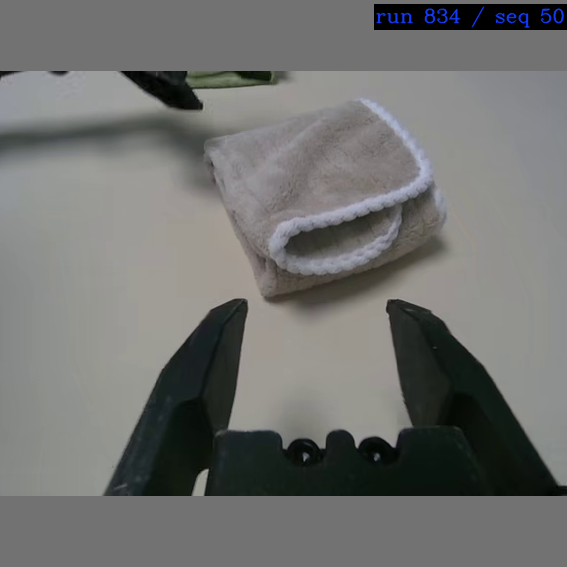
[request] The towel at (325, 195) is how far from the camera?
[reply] 0.214 m
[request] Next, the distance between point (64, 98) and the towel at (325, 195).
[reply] 0.378 m
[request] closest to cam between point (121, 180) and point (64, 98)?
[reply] point (121, 180)
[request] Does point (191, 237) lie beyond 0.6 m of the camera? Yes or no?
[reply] no
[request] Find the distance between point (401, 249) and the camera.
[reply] 0.216 m
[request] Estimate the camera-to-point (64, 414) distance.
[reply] 0.167 m
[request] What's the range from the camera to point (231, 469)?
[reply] 0.061 m
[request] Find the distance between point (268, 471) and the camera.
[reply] 0.060 m
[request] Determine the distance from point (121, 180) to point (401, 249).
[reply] 0.235 m
